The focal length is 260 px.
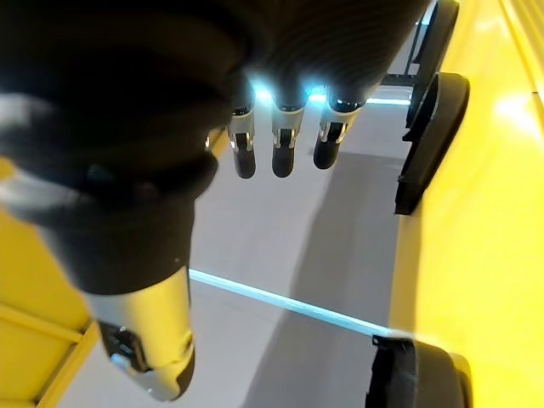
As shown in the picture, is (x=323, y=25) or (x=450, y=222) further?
(x=450, y=222)

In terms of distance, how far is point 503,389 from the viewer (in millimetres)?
199

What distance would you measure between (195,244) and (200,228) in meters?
0.08

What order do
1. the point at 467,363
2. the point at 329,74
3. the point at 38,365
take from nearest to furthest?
the point at 329,74
the point at 467,363
the point at 38,365

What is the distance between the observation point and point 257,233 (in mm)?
1075

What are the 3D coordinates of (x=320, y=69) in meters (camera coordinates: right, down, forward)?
(0.014, -0.038, 0.068)

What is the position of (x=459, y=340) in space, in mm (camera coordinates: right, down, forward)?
(210, 139, 280)

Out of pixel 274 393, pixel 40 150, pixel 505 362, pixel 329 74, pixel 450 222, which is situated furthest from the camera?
pixel 274 393

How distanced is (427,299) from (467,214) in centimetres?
14.4

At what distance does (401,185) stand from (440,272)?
237 millimetres

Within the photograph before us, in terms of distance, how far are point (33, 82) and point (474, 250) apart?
0.38m

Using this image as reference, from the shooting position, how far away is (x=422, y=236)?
1.591 feet

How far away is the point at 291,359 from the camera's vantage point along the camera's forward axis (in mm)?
779

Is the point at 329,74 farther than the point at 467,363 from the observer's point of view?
No

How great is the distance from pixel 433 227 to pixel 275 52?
1.567ft

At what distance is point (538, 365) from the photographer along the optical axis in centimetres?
17.1

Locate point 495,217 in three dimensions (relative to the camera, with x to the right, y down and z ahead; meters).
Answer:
(0.241, 0.005, 0.271)

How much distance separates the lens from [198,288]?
38.49 inches

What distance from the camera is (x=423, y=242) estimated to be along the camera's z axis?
1.531ft

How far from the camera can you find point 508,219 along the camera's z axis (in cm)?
24.7

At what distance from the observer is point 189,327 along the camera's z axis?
8.6 cm

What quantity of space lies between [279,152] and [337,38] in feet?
0.46
